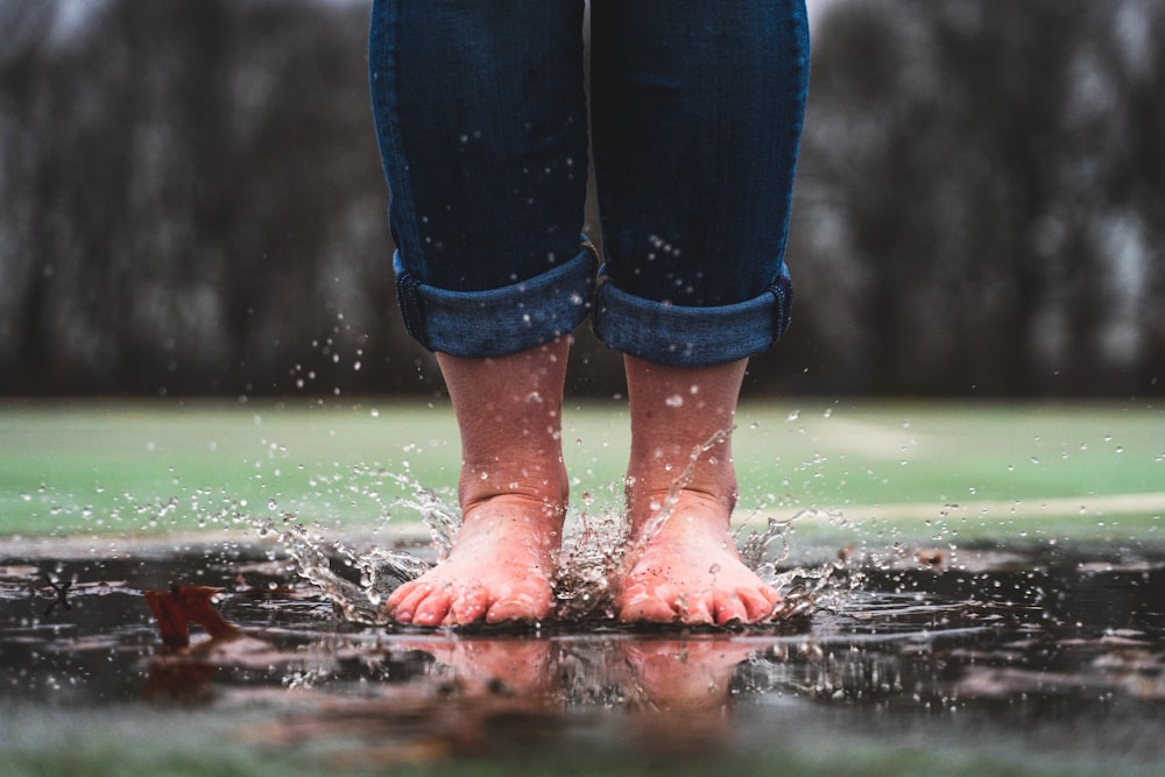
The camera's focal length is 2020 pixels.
How long is the rolled jean cuff near (498, 309) please (m)?
About 0.14 metres.

Let me know the depth of the rolled jean cuff near (498, 309). Report lengths in m.
About 1.46 metres.

